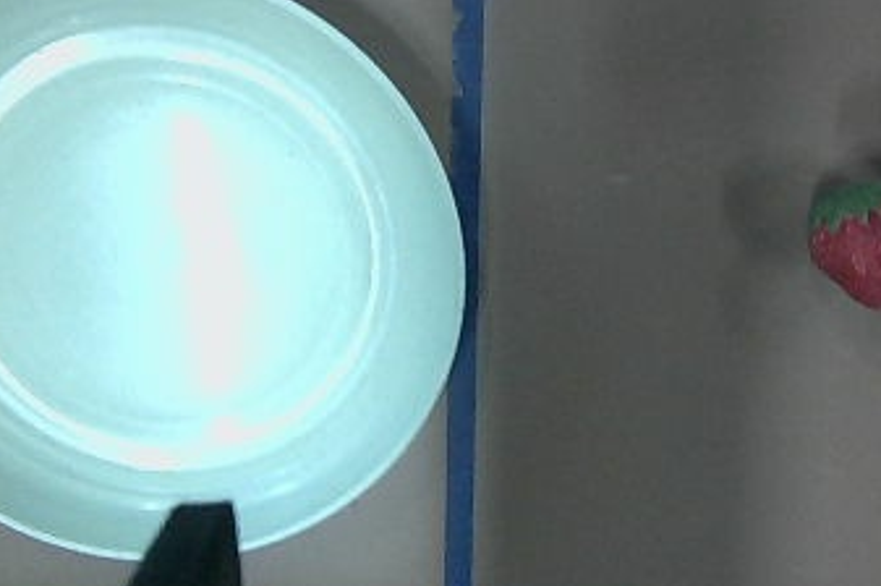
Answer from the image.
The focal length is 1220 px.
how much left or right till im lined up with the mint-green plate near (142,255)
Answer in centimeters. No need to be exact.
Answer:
My estimate is 14 centimeters left.
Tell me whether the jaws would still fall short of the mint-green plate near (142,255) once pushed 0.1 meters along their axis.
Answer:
Yep
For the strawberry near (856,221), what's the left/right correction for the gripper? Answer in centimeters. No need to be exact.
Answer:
That's 9 centimeters right.
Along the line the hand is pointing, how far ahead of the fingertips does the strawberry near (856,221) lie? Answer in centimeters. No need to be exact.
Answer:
The strawberry near (856,221): 22 centimeters.
